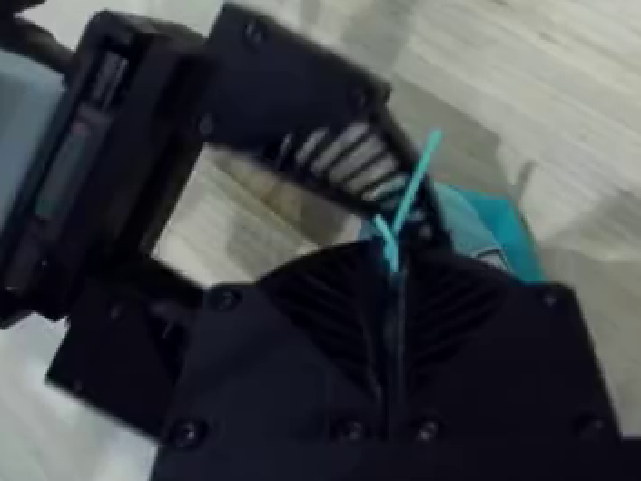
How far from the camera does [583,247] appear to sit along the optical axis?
280mm

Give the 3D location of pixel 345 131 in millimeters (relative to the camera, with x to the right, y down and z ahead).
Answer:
(8, -32, 192)

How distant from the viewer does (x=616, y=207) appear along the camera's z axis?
27.5 cm

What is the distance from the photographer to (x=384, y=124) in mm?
192

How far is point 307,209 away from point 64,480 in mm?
211

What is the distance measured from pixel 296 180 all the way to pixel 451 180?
4.97 inches

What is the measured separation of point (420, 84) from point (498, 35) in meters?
0.04

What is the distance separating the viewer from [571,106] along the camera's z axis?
283 millimetres

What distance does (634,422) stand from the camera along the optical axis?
0.27 metres

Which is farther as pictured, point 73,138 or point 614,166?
point 614,166

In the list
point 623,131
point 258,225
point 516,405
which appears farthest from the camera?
point 258,225

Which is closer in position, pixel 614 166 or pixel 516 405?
pixel 516 405

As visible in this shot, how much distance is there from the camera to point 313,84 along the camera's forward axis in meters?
0.19

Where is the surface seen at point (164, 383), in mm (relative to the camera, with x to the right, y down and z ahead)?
(-47, 44, 212)

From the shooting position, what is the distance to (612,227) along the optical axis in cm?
27.5

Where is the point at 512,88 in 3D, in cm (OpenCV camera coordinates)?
(8.8, -7.0, 29.4)

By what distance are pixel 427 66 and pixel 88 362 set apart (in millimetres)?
198

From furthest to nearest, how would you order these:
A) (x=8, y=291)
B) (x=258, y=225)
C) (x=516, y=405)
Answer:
(x=258, y=225)
(x=8, y=291)
(x=516, y=405)

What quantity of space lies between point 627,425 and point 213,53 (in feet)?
0.73

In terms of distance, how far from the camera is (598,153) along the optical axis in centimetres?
27.8

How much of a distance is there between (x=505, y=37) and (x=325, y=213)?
12.1cm

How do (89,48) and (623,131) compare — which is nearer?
(89,48)

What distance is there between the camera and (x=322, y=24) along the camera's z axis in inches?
13.23
